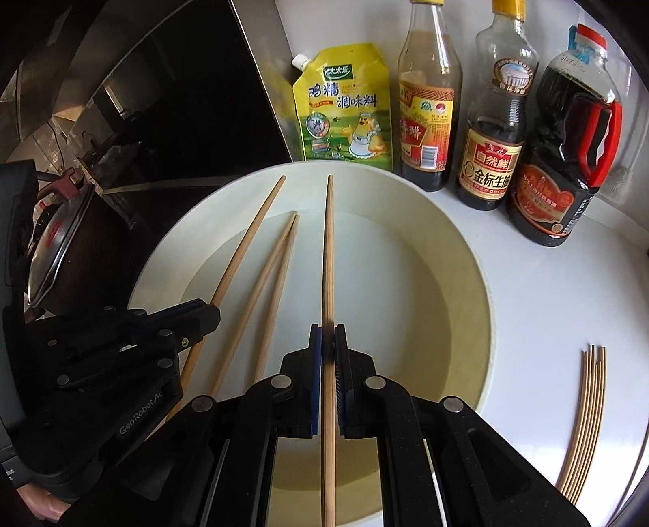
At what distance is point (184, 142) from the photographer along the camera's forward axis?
0.316m

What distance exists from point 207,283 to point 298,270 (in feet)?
0.333

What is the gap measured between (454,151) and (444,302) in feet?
0.611

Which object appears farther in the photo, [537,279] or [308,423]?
[537,279]

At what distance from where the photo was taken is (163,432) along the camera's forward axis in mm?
51

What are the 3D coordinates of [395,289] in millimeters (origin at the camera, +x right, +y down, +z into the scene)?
(56, 11, 198)

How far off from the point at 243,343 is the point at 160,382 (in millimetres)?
127

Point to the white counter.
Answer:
[548,292]

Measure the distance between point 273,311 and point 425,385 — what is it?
0.444 feet

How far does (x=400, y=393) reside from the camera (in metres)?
0.071

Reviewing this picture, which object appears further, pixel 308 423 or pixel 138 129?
pixel 138 129

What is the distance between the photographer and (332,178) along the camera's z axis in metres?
0.211

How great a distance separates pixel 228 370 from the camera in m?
0.187

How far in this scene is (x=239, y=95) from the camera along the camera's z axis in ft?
0.725

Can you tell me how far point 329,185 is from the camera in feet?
0.673

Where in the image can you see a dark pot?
(61, 251)

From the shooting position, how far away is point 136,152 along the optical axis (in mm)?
372

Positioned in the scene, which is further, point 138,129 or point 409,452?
point 138,129

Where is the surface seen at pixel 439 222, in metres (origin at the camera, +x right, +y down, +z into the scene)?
(0.082, -0.039, 0.165)
